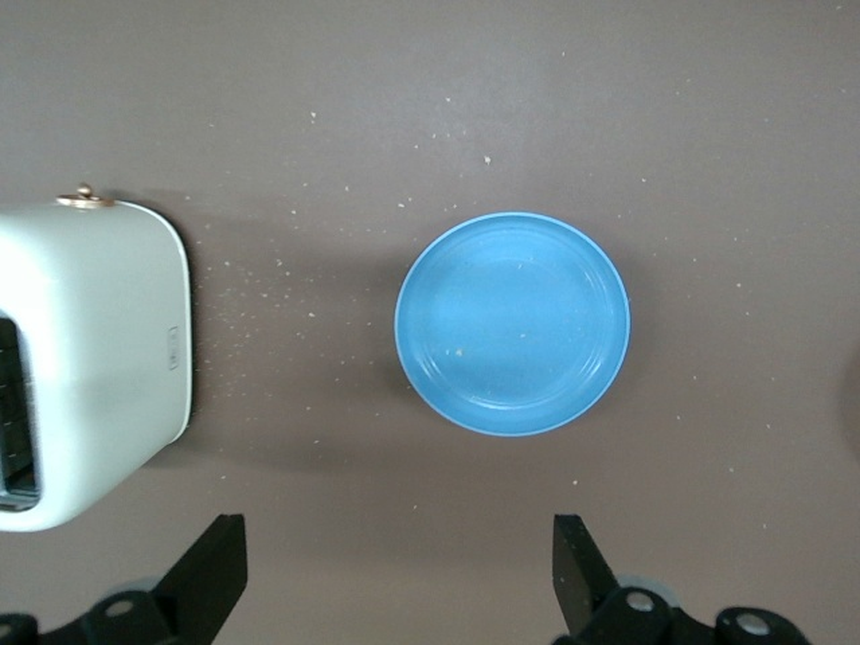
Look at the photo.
Would the horizontal pixel coordinate of the centre be smaller than that of the white toaster?
A) no B) yes
Answer:
A) no
If a pan meant to centre the white toaster went the wrong way, which edge of the view would the white toaster drift toward, right or left?
A) left B) right
Answer:
A) left
